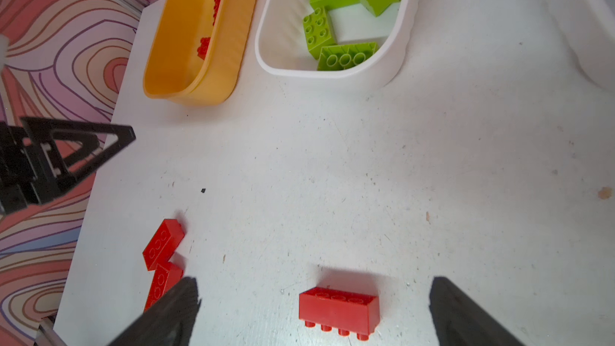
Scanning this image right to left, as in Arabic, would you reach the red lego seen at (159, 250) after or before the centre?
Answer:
after
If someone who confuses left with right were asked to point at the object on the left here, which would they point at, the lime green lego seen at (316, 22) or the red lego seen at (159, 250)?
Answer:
the lime green lego
